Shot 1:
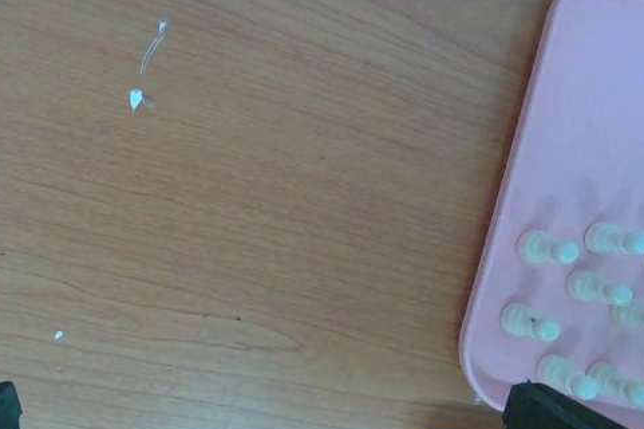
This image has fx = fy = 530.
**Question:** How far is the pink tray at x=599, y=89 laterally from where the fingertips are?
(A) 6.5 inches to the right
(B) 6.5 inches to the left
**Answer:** A

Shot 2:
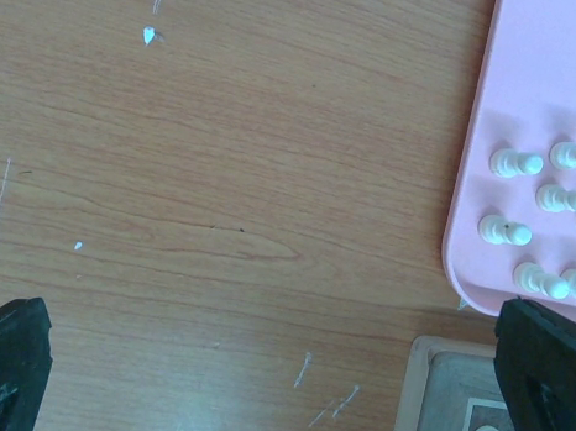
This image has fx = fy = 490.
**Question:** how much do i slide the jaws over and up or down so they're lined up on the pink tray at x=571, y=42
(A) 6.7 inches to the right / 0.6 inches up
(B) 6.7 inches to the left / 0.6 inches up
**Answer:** A

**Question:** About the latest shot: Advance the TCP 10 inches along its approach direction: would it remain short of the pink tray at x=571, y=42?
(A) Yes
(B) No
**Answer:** B

